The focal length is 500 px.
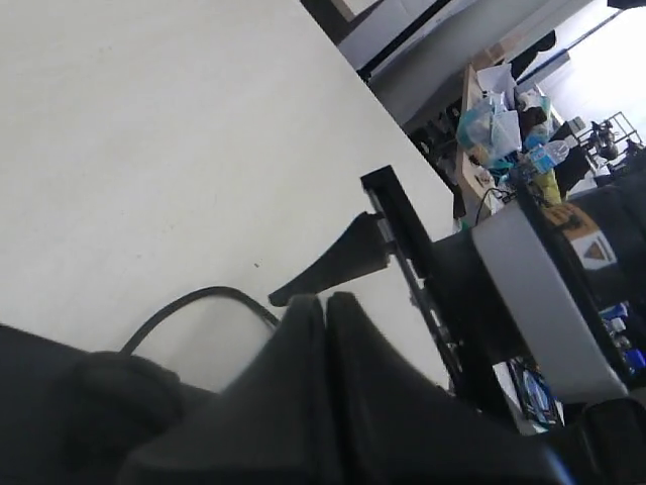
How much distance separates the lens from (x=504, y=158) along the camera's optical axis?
1373mm

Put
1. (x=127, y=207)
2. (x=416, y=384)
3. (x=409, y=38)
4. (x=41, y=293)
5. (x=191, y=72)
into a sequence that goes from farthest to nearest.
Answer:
(x=409, y=38) > (x=191, y=72) > (x=127, y=207) > (x=41, y=293) > (x=416, y=384)

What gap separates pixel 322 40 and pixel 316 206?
418mm

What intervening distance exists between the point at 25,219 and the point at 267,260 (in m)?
0.21

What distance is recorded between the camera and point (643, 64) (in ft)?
11.11

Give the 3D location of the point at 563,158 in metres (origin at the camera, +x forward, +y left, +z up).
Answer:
(1.354, -0.656, 0.166)

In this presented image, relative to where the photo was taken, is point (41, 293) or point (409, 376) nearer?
point (409, 376)

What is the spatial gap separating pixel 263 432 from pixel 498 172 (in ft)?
4.63

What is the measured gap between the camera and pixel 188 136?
1.557 feet

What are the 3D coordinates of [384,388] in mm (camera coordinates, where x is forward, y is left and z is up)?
(73, -9, -25)

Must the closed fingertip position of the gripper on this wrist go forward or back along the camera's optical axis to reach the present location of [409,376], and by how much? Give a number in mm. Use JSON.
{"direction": "back", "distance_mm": 43}

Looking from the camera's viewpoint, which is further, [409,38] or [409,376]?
[409,38]

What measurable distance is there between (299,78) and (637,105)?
3.57 metres

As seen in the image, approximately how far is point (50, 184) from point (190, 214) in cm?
11.2

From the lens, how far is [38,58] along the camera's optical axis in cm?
38.9

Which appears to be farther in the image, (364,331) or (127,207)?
(127,207)

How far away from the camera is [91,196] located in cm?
36.1

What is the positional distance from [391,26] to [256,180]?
69.4cm

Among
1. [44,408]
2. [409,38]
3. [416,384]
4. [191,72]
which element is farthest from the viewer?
[409,38]

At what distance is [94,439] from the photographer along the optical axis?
0.22 m

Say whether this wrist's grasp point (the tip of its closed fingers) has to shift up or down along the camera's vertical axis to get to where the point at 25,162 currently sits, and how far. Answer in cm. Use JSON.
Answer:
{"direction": "up", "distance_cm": 7.0}

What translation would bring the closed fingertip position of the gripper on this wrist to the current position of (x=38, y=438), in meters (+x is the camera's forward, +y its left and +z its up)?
(0.087, 0.118, -0.058)

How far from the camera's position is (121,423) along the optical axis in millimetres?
236

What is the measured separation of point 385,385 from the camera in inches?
2.93

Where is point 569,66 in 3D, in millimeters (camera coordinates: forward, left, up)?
(3592, -1780, 1098)

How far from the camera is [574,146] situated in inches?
56.23

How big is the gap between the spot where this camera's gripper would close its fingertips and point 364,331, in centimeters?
2.9
